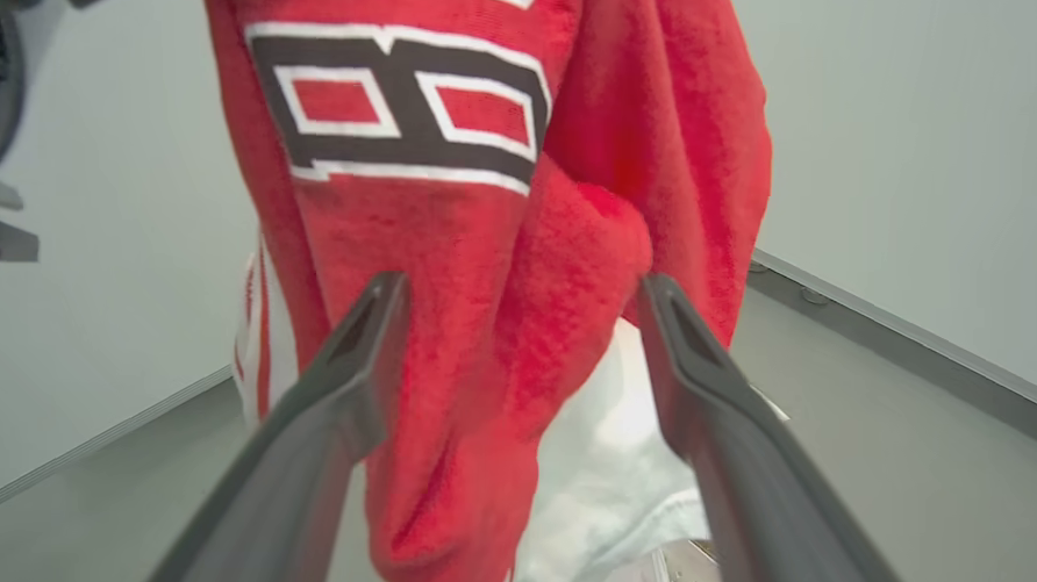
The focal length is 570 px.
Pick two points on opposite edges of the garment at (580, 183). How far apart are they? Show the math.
Real size ≈ 12.5 cm
Edges: (286, 303), (763, 110)
Size in pixels = √((763 − 286)² + (303 − 110)²) = 515 px
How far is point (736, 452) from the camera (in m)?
0.071
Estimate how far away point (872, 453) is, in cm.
59.5
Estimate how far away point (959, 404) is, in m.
0.633
